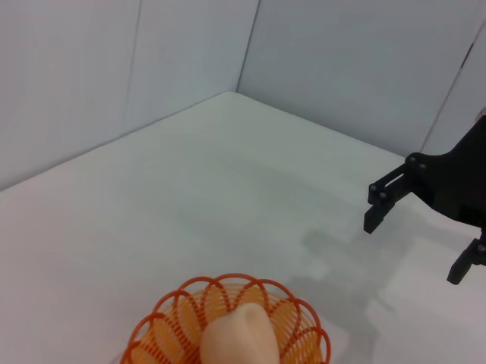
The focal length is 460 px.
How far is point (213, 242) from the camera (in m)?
0.498
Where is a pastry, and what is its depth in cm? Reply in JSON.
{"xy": [239, 337], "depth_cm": 30.2}
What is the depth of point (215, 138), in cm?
72.9
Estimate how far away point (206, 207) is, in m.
0.553
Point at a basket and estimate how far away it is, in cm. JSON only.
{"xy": [166, 327], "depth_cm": 33.2}
